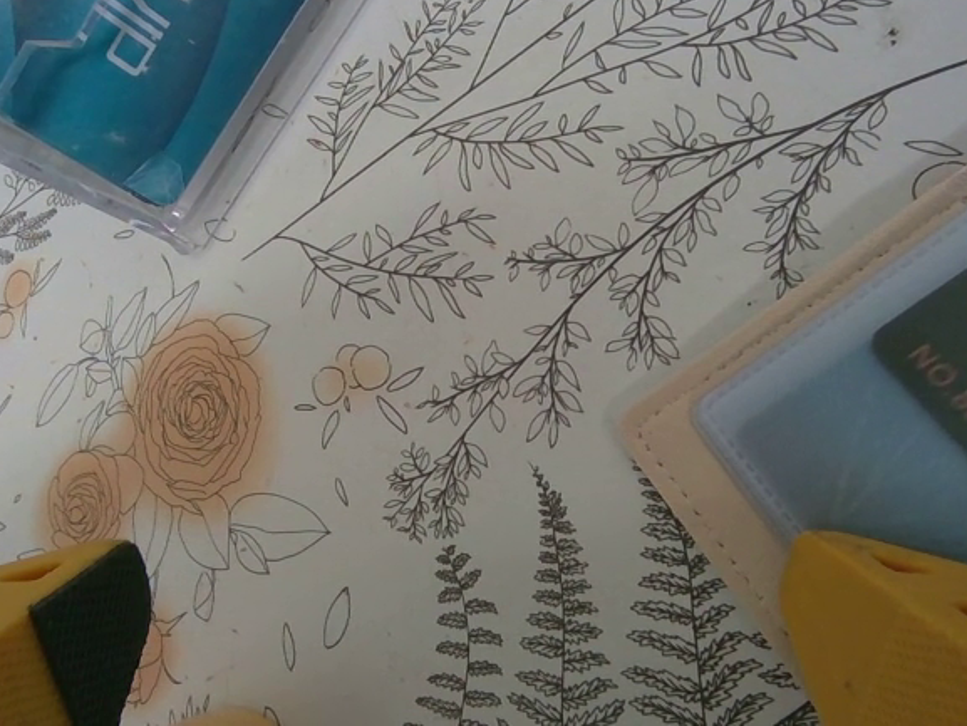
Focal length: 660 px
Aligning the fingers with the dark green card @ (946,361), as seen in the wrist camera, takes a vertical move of 0.027 metres up.
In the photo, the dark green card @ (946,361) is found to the right of the gripper.
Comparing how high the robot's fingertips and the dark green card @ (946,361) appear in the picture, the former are lower.
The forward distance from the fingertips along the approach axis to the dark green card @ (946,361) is 0.013 metres.
